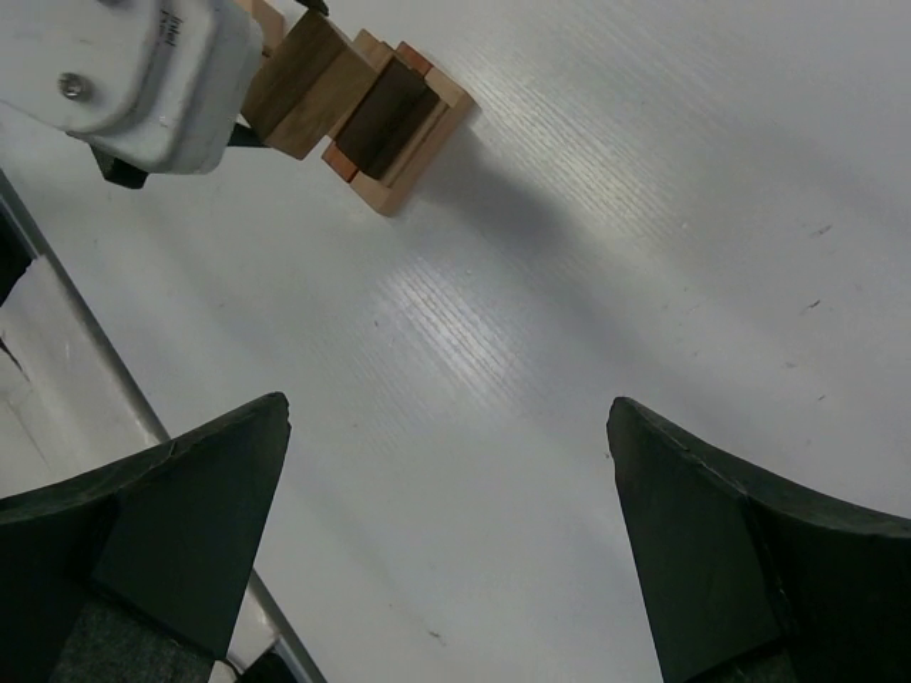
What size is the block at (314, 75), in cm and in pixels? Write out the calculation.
Real size ≈ 5.8 cm
Opposite edges: (256, 134), (349, 41)
Size in the image = √((349 - 256)² + (134 - 41)²) = 132 px
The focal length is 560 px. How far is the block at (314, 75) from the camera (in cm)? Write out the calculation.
Depth = focal length · real size / size in the image = 560 · 5.8 / 132 = 24.6 cm
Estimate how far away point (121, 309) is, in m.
0.462
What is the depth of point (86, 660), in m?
0.075
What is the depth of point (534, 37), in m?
0.321
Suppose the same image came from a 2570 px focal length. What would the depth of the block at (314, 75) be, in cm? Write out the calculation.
Depth = focal length · real size / size in the image = 2570 · 5.8 / 132 = 112.9 cm
